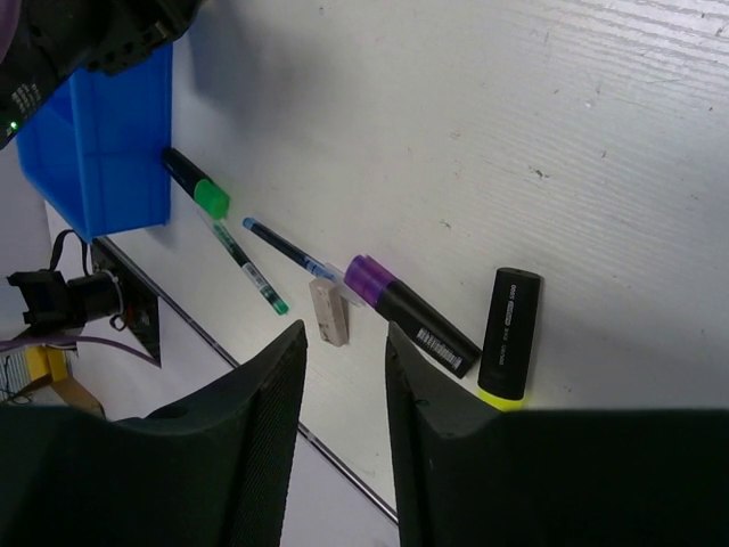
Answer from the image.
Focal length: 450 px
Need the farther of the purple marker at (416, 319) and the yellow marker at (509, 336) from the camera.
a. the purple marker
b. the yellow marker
a.
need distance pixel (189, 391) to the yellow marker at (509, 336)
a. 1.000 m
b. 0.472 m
b.
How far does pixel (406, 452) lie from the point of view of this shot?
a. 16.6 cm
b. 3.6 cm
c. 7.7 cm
c.
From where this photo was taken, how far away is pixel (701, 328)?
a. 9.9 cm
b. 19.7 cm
b.
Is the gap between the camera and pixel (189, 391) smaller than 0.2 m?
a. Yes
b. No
b.
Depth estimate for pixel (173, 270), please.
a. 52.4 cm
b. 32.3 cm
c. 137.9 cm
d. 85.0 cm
a.
